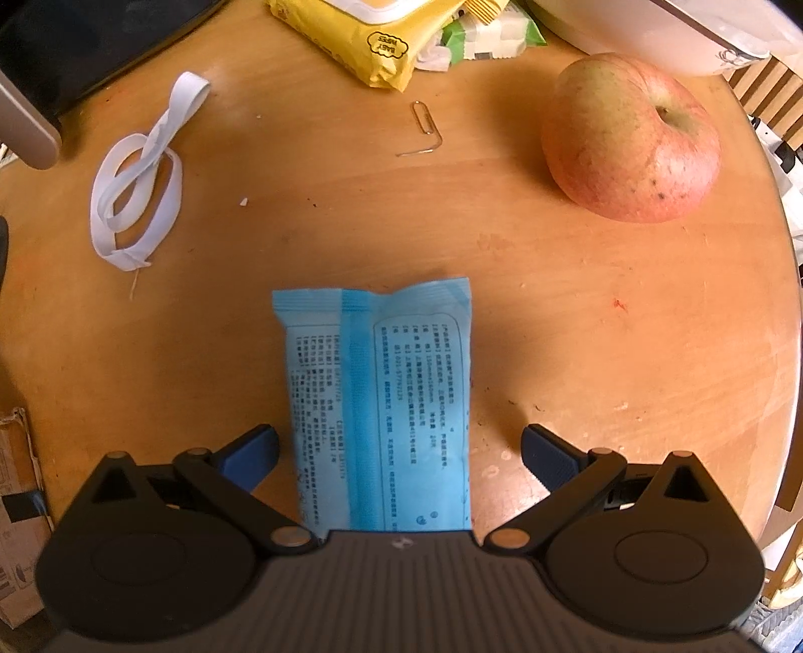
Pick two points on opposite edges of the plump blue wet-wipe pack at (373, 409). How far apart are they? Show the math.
Physical span ≈ 6.4 cm
Opposite edges: (291, 415), (468, 403)
Span in the image = √((468 - 291)² + (415 - 403)²) = 177 px
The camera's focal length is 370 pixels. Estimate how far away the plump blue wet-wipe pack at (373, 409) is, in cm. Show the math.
Depth = focal length · physical span / span in the image = 370 · 6.4 / 177 = 13.4 cm
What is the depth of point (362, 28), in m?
0.12
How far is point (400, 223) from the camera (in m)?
0.15
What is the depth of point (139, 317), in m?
0.15
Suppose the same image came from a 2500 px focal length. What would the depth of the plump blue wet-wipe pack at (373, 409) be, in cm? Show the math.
Depth = focal length · physical span / span in the image = 2500 · 6.4 / 177 = 90.4 cm
